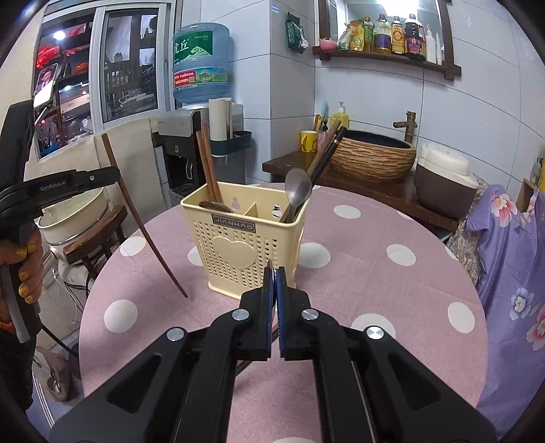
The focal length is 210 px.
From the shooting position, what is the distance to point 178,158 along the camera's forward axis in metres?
0.955

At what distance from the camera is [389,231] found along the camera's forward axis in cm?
44.1

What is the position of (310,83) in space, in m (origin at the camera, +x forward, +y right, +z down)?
(0.943, 0.199, -0.735)

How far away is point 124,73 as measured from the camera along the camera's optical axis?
2.131 ft

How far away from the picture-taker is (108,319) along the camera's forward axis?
234 mm

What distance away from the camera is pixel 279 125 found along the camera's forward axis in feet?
2.885

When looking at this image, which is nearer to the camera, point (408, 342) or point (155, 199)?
point (408, 342)

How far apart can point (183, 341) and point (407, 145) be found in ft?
3.142

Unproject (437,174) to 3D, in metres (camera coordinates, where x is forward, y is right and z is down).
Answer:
(0.450, 0.467, -0.130)

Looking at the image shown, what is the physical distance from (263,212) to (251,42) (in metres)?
0.860

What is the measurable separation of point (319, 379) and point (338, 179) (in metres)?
0.713

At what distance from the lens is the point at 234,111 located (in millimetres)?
847

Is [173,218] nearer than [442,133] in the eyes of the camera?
Yes

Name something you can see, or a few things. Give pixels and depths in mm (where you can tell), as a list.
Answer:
- holder (245, 239): 223 mm
- table (375, 279): 323 mm
- window (60, 35)

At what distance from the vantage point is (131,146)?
0.789 meters

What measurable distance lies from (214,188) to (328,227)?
11.03 inches

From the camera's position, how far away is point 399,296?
28.6cm

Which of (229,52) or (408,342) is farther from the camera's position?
(229,52)
